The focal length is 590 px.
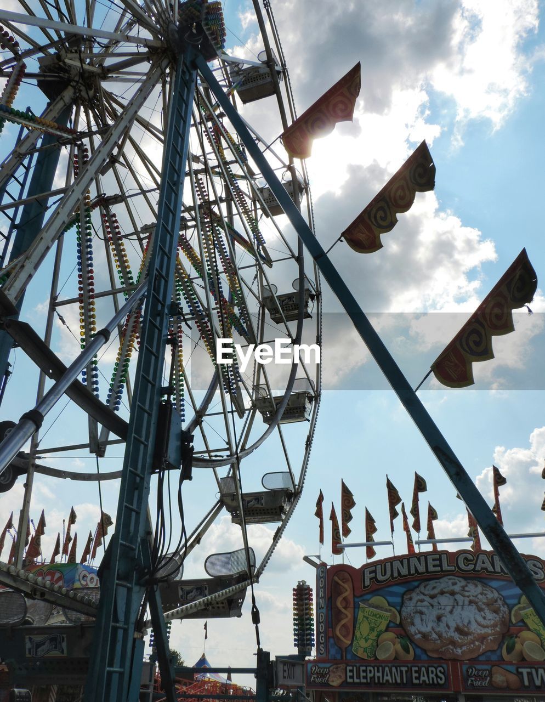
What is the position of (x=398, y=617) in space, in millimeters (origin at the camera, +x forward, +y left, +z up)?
(24312, -5145, -10884)

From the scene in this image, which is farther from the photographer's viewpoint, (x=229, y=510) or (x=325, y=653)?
(x=325, y=653)

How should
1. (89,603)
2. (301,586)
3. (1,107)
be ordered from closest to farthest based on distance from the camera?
(89,603)
(1,107)
(301,586)

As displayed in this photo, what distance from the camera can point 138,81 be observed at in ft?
39.1

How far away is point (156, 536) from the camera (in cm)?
708

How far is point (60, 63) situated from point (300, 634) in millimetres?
15390

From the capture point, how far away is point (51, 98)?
12.3 m

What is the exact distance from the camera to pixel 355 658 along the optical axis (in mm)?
24328

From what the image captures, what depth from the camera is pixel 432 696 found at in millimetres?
23203

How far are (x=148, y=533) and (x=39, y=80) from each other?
954 cm

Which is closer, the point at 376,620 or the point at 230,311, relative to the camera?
the point at 230,311

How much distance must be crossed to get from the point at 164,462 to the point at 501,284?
17.7ft

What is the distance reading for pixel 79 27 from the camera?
913 cm

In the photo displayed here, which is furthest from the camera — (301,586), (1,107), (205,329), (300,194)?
(301,586)

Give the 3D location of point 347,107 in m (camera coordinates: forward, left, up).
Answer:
(10.85, -1.38, 4.44)

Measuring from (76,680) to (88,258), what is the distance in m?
6.94

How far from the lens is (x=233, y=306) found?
55.3 feet

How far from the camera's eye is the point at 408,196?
9539 mm

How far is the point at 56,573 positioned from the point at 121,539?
2444cm

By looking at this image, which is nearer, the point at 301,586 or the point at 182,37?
the point at 182,37

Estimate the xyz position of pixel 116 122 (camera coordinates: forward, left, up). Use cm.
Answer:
(1016, 267, 391)

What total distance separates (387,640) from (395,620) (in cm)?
82

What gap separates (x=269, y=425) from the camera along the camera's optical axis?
1392 centimetres
